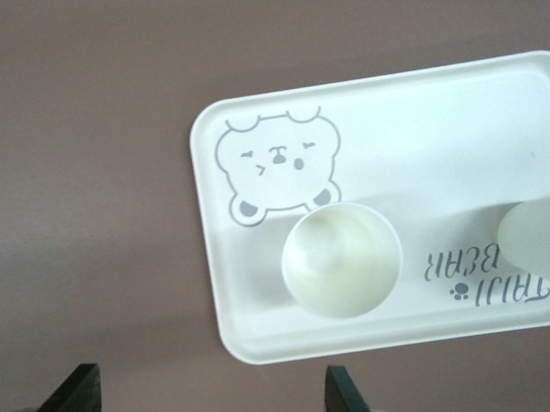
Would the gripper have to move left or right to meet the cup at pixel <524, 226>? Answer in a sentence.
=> In this image, the cup at pixel <524, 226> sits on the gripper's right.
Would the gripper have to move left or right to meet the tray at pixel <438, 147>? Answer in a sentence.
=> In this image, the tray at pixel <438, 147> sits on the gripper's right.
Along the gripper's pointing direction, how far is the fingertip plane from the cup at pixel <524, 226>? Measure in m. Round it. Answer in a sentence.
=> The remaining forward travel before the fingers are even with the cup at pixel <524, 226> is 0.13 m.
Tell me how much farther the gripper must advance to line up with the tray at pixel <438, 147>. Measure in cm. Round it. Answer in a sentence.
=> The forward offset of the tray at pixel <438, 147> from the gripper's fingertips along the gripper's axis is 16 cm.
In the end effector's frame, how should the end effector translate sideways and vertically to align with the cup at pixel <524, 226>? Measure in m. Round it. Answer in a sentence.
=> Aligning the claw with the cup at pixel <524, 226> in the gripper's frame takes 0.23 m right and 0.06 m up.
